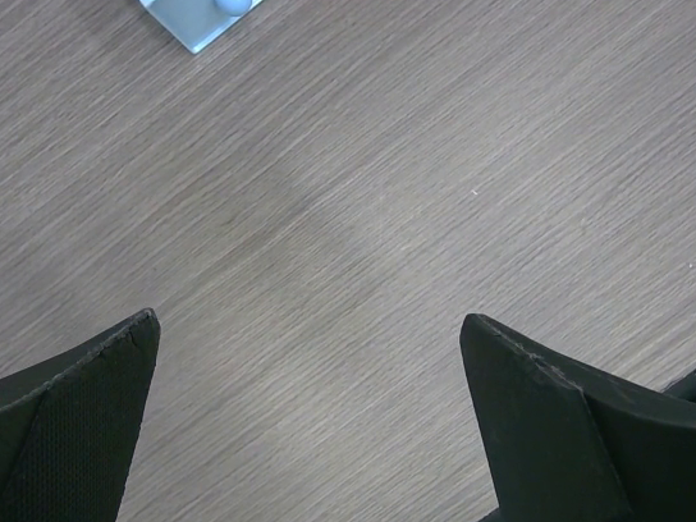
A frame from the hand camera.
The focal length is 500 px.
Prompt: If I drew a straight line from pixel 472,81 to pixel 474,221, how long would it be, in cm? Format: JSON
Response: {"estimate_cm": 8.3}

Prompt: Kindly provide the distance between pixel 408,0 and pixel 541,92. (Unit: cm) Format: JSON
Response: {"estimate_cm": 9.6}

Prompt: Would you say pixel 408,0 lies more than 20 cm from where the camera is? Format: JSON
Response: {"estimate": true}

